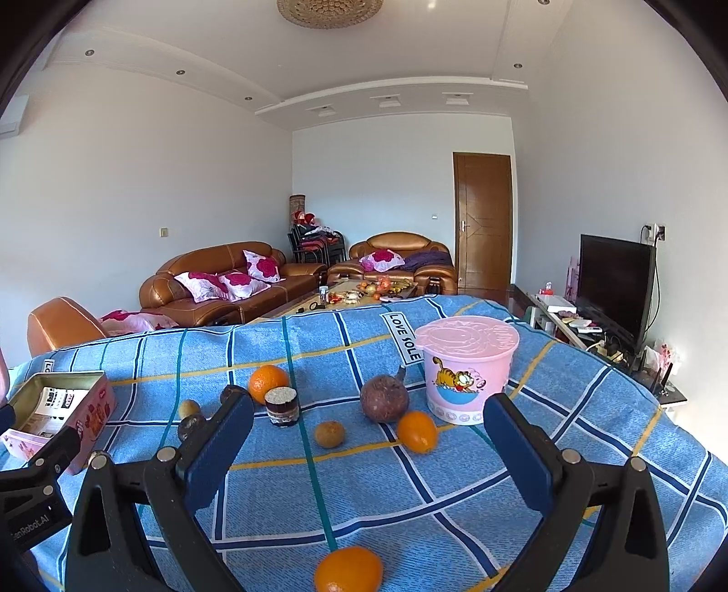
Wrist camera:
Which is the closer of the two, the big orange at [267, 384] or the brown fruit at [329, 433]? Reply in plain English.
The brown fruit is the nearer one.

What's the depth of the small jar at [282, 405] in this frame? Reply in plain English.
25.3 cm or so.

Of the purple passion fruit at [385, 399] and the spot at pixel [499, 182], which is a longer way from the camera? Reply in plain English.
The spot at pixel [499, 182] is farther.

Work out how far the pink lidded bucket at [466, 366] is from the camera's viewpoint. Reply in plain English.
Maybe 22.7 cm.

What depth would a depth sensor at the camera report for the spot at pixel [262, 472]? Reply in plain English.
Somewhere near 19.5 cm.

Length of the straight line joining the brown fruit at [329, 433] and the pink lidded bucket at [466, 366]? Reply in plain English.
About 13.2 cm apart.

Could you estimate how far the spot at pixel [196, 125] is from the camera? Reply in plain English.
It's roughly 217.7 cm from the lens.

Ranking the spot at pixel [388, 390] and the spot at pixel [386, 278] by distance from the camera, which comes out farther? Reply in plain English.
The spot at pixel [386, 278].

